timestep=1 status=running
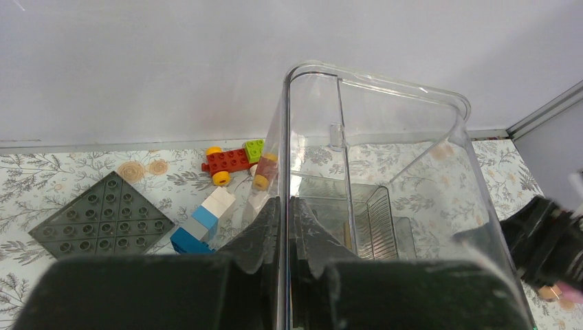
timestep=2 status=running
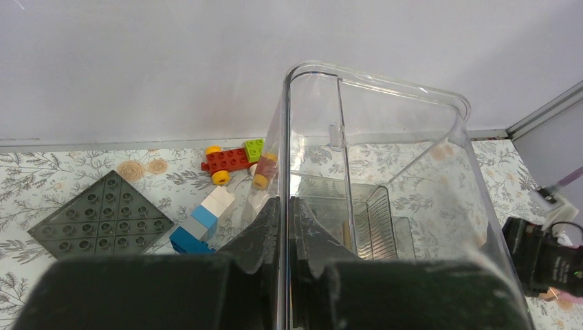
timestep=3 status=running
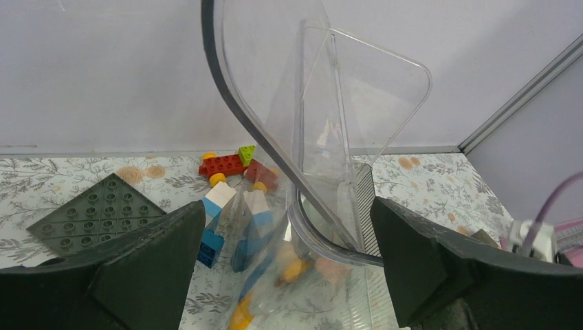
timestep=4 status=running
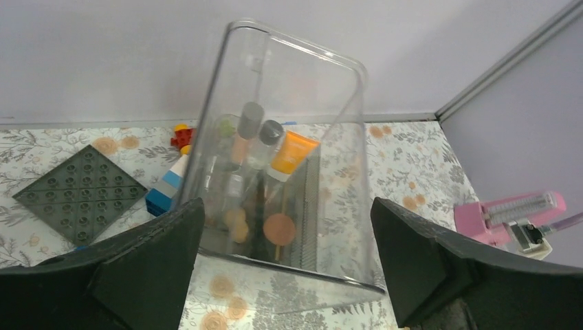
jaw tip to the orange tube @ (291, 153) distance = 26.2cm
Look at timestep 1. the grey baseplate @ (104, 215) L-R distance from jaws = left 26.6cm
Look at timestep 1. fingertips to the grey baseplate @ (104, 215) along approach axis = 13.4cm
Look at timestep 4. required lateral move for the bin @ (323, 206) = right
